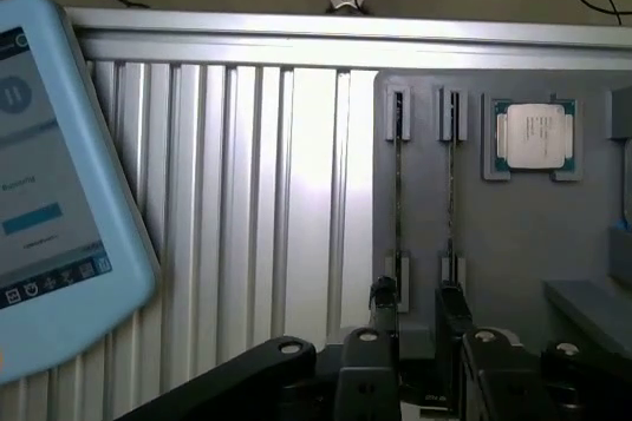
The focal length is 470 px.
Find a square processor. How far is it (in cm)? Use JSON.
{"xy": [534, 131], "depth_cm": 29.6}
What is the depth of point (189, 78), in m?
0.319
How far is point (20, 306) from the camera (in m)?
0.286
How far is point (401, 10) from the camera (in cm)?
115.2
